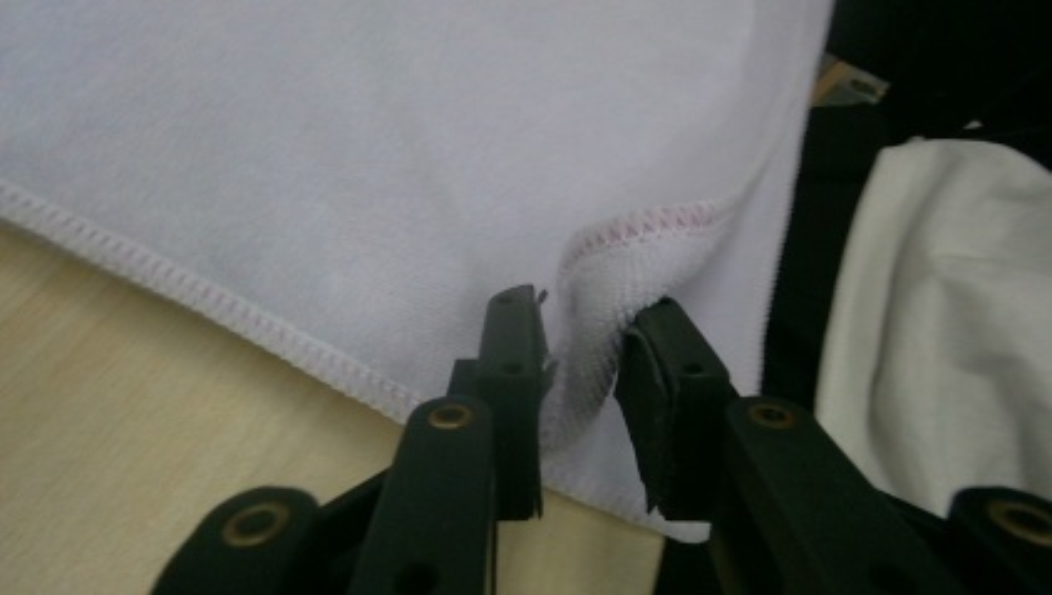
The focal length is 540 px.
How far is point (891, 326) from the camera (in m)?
0.226
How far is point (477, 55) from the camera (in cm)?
18.7
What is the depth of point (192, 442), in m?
0.128
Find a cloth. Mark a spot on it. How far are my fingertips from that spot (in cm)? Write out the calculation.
Where the fingertips would meet: at (572, 333), depth ~ 11.4 cm
Cloth: at (333, 167), depth ~ 15.8 cm
Forward = object depth - fingertip depth = 15.8 - 11.4 = 4.4 cm
Right of the fingertips ~ -6.6 cm
Down from the fingertips ~ -4.6 cm
Total distance = sqrt(forward**2 + right**2 + down**2) = sqrt(4.4**2 + (-6.6)**2 + (-4.6)**2) = 9.2 cm
